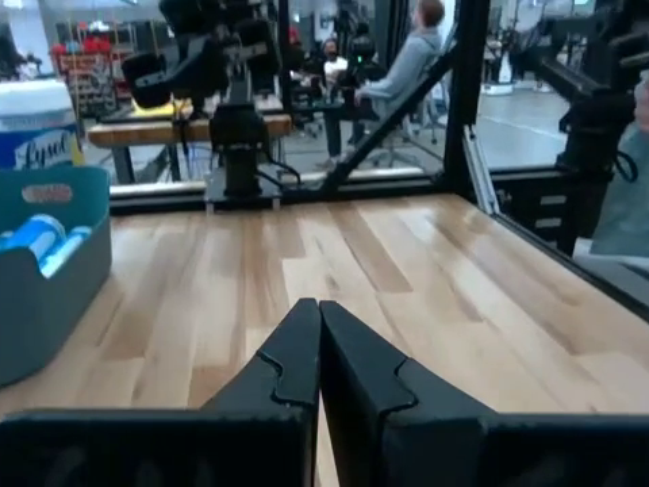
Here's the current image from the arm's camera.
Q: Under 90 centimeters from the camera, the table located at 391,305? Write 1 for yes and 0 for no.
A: 1
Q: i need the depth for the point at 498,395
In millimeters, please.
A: 327 millimeters
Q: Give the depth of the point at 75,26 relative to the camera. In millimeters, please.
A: 4666 millimeters
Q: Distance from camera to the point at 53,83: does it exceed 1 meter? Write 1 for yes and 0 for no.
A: 0
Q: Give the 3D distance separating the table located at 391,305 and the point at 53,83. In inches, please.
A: 19.9 inches
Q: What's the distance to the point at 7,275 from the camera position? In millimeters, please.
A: 290 millimeters
